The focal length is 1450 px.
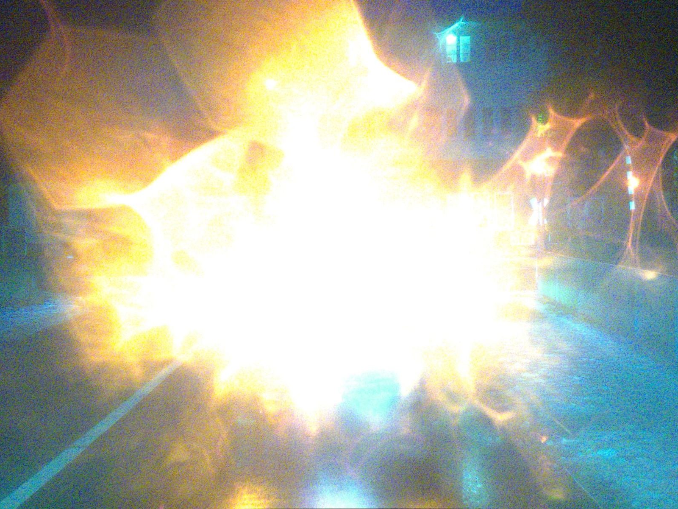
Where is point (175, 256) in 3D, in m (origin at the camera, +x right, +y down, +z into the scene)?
(-6.44, 0.07, 57.33)

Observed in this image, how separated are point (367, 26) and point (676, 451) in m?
53.2

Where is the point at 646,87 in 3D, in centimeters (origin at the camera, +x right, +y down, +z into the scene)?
(512, -277, 2412)

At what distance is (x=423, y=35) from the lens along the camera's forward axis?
61038 mm

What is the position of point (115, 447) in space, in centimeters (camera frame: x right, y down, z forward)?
(-158, 135, 1028)

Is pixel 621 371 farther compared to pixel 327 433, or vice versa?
pixel 621 371

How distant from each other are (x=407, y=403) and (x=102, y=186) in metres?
53.3

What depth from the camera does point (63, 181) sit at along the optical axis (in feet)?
206

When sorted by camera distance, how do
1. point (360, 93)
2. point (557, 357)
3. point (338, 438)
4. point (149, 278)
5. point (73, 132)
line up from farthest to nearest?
point (73, 132), point (360, 93), point (149, 278), point (557, 357), point (338, 438)

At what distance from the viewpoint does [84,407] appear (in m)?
12.3

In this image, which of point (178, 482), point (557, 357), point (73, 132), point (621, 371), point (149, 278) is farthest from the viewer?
point (73, 132)

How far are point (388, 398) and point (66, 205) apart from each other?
178 feet

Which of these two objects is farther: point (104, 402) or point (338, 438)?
point (104, 402)

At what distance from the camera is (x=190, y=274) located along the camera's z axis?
4757 centimetres

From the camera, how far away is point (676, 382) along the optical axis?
13461mm

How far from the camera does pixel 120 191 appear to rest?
206 feet

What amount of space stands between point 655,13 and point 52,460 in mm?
14682

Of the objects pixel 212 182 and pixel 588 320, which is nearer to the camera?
pixel 588 320

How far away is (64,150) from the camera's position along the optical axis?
78289mm

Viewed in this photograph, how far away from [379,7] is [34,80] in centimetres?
2581

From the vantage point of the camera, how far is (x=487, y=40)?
60.5 metres

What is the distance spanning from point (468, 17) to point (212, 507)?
5416cm

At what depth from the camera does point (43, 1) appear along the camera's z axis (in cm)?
7882
